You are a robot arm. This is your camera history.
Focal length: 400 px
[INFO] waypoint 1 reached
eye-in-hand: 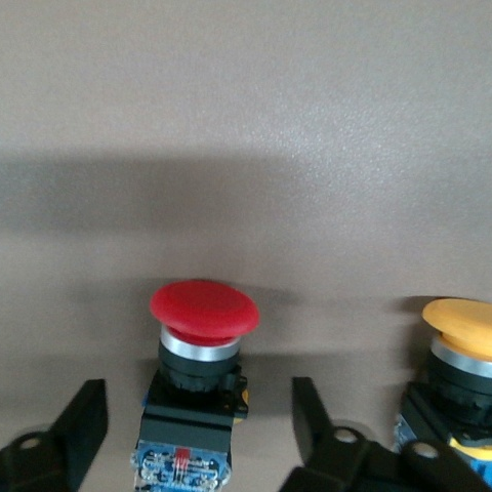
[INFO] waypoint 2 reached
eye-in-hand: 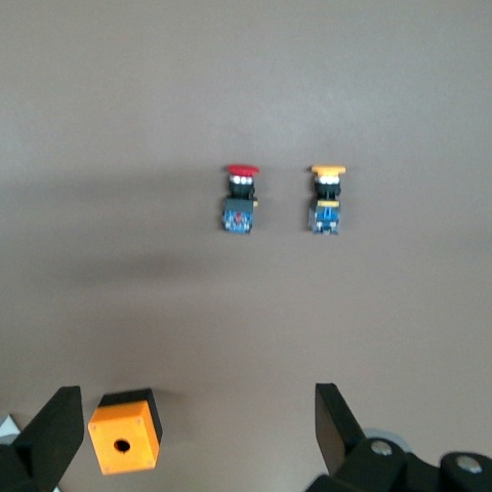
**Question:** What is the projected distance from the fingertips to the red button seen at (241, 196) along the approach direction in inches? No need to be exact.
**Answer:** 12 inches

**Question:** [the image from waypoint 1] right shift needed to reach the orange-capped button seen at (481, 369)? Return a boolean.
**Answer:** True

